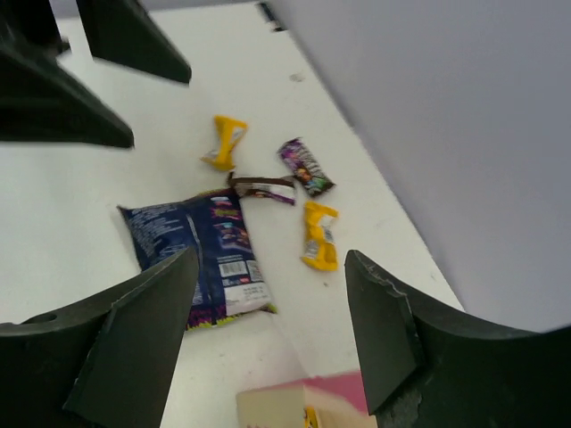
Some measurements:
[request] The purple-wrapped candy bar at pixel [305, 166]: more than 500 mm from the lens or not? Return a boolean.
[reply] True
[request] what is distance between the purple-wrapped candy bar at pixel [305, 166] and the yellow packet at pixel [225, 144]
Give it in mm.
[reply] 150 mm.
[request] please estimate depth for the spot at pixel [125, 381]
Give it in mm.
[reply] 85 mm.
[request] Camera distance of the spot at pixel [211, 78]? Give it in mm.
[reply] 726 mm.
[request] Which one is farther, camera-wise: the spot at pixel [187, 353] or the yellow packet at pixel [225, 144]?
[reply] The yellow packet at pixel [225, 144].
